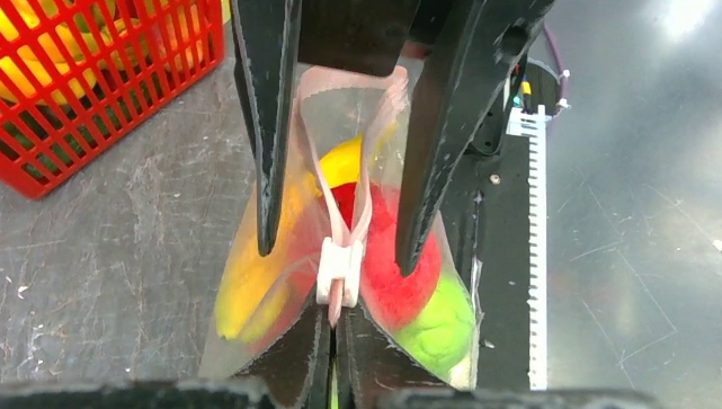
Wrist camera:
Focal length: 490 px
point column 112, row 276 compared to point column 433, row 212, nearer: point column 433, row 212
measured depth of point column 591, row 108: 55.7 cm
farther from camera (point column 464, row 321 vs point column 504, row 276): point column 504, row 276
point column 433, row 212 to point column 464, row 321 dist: 13.0 cm
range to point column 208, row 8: 48.2 cm
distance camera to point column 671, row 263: 46.7 cm
